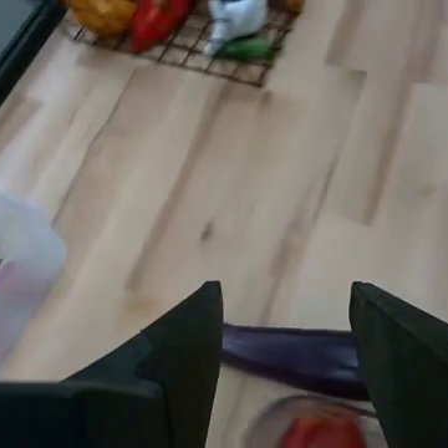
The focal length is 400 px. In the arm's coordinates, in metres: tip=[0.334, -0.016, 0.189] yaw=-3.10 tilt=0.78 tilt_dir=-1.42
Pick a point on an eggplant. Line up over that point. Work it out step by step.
Eggplant: at (299, 355)
Going straight down, the gripper lands at: (294, 363)
Error right in the image ~ 0.003 m
Error up in the image ~ 0.005 m
Image right, in the arm's axes = (cos(yaw), sin(yaw)) = (cos(-3.10), sin(-3.10)) = (-0.999, -0.042)
Image up, in the arm's axes = (-sin(yaw), cos(yaw)) = (0.042, -0.999)
Move = error right * image right + error up * image up = 0.003 * (-0.999, -0.042) + 0.005 * (0.042, -0.999) = (-0.003, -0.005) m
Goal = tip + move = (0.334, -0.016) + (-0.003, -0.005) = (0.331, -0.021) m
Length of the move = sqrt((-0.003)**2 + (-0.005)**2) = 0.006 m
Already lined up (within 0.02 m)? 0.006 < 0.02, so yes
